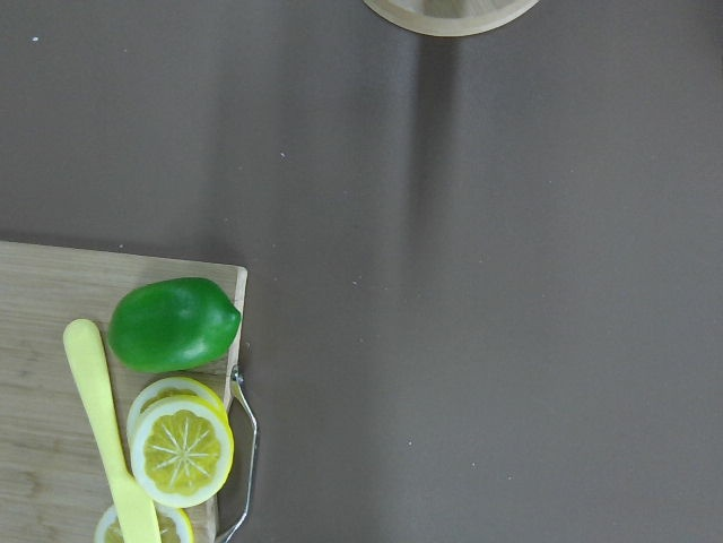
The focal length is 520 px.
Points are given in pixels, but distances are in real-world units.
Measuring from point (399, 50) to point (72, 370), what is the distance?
0.276 m

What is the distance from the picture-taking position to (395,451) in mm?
315

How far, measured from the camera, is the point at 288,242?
0.325 m

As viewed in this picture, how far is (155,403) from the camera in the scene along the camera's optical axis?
11.72 inches

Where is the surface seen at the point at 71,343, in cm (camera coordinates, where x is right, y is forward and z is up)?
(-17.1, 30.6, -4.3)

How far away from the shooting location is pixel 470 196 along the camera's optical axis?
0.320m

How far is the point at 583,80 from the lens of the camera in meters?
0.320

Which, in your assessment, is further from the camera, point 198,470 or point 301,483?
point 301,483

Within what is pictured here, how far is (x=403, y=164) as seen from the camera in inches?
12.73

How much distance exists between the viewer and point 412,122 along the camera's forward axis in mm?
324

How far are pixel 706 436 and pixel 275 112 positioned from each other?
325mm

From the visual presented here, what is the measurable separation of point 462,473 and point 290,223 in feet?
0.603

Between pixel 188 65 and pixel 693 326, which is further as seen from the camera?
pixel 188 65

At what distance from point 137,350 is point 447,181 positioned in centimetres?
20.1

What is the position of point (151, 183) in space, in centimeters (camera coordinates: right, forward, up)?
(-13.4, 33.3, 5.5)

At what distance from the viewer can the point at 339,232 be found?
324 mm

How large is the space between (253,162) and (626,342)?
25.2 centimetres

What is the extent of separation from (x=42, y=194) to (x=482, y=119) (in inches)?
11.24

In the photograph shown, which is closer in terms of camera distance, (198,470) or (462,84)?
(198,470)

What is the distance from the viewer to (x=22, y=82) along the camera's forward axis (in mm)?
341

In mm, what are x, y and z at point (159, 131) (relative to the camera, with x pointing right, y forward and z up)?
(-130, 334, 88)
